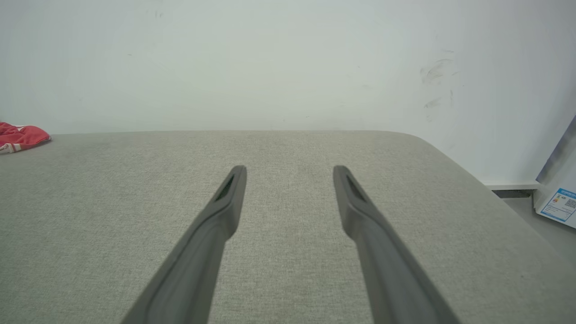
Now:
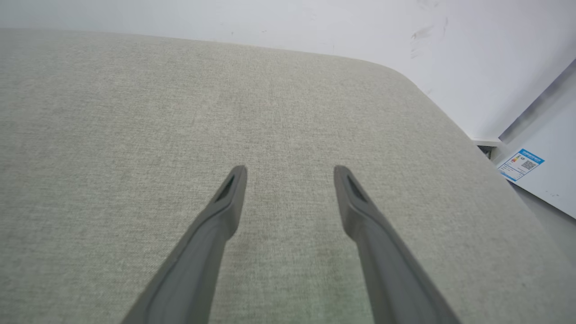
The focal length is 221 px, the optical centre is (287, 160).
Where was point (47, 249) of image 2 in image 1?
[237, 252]
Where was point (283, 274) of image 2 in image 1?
[358, 264]
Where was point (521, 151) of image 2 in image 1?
[559, 190]
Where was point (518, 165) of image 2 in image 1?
[562, 205]
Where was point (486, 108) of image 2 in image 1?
[512, 154]
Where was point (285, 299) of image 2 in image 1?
[362, 277]
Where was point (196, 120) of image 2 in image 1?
[289, 184]
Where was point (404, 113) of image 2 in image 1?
[423, 169]
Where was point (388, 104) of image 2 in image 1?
[410, 164]
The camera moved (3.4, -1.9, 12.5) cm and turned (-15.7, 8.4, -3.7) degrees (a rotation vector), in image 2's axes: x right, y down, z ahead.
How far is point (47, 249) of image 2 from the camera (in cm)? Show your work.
Same point in image 1: (237, 252)
Lens distortion: too large to triangulate
Estimated depth ≈ 10.7 cm
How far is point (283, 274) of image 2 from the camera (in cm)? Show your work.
Same point in image 1: (358, 264)
Lens distortion: small
Without the rotation = (358, 264) rotated by (15.7, -8.4, 3.7) degrees = (315, 198)
Parallax in y = 198 - 274 = -76 px
Pixels from centre = 198 - 160 = 38 px
Depth = (focal length × move down - pixels from centre × move ahead) / parallax = (221 × (-1.9) - 38 × 12.5) / (-76) = (-419.9 - 475) / (-76) = -894.9 / (-76) = 11.8 cm
